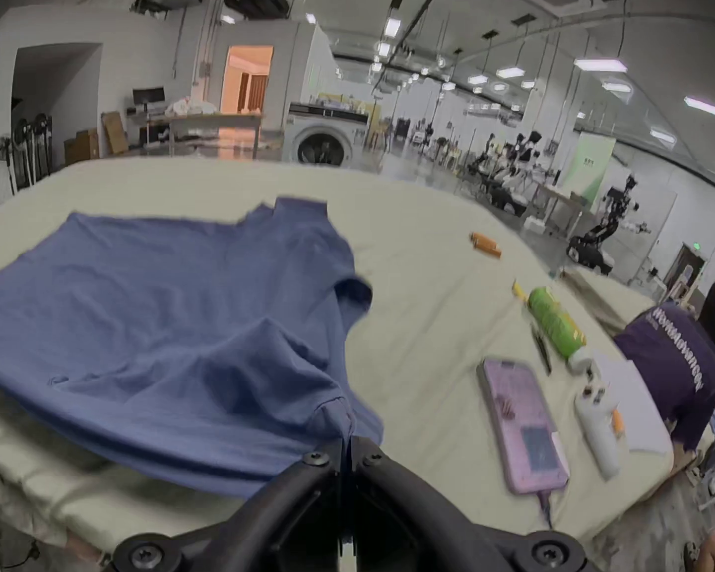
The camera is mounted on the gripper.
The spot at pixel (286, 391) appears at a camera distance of 14.4 cm.
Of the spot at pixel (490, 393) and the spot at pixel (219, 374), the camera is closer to the spot at pixel (219, 374).
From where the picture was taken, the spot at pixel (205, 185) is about 67.2 cm away.
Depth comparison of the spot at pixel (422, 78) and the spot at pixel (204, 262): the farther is the spot at pixel (422, 78).
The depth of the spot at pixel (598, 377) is 32.8 cm.
